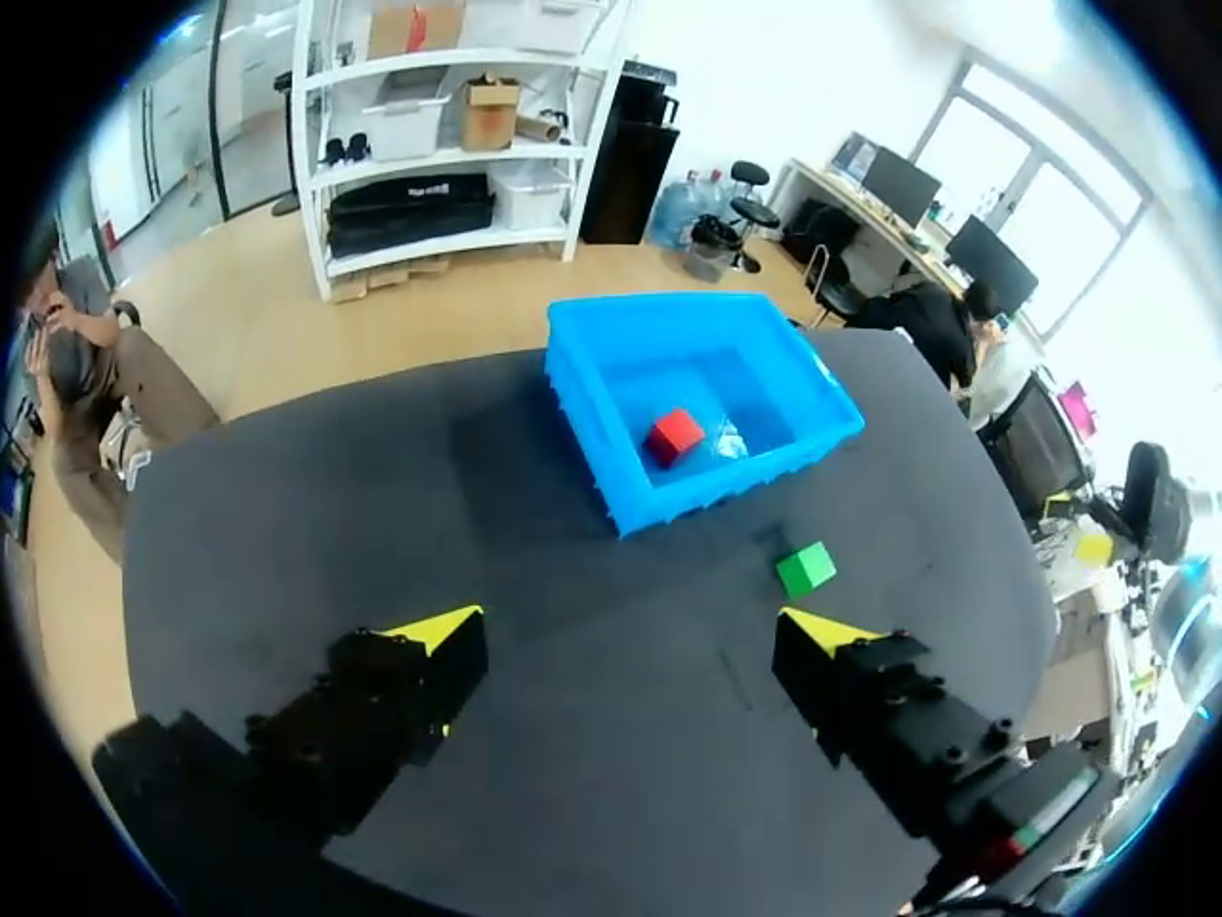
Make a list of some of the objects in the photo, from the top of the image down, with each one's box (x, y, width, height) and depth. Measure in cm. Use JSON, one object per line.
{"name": "computer monitor", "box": [861, 147, 80, 80], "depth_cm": 145.9}
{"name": "white plastic box", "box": [489, 160, 84, 71], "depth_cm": 129.1}
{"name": "black office chair", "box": [729, 160, 52, 113], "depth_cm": 171.8}
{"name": "water bottle", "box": [701, 168, 30, 52], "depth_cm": 177.8}
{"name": "water bottle", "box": [647, 170, 54, 78], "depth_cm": 171.7}
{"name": "black office chair", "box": [804, 245, 63, 84], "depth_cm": 150.8}
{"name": "cardboard box", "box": [369, 262, 42, 28], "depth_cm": 127.5}
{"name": "cardboard box", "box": [330, 271, 39, 33], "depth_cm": 121.3}
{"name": "blue plastic bin", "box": [546, 292, 319, 245], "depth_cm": 37.6}
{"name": "red cube", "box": [643, 409, 62, 59], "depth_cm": 28.6}
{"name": "green cube", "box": [777, 543, 59, 55], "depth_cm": 26.5}

